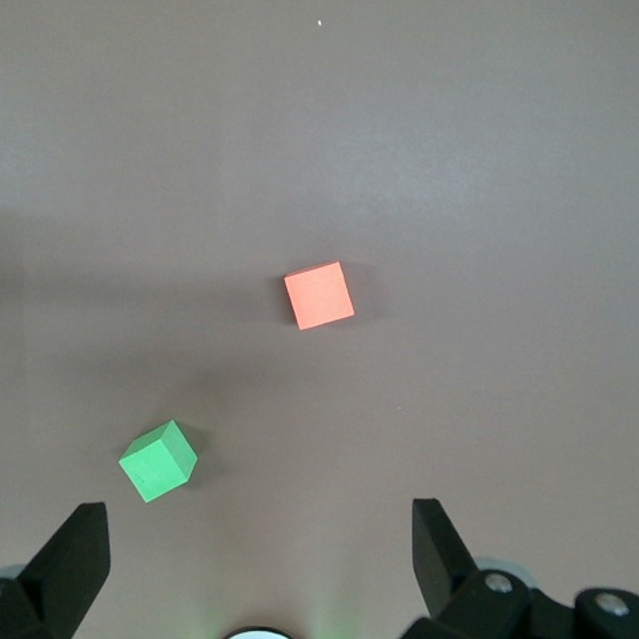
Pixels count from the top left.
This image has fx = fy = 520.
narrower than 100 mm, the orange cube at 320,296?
yes
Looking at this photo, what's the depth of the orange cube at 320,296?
55.8 cm
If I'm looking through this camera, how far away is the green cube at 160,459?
59.9 cm
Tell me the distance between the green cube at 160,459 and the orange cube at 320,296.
26.6 cm
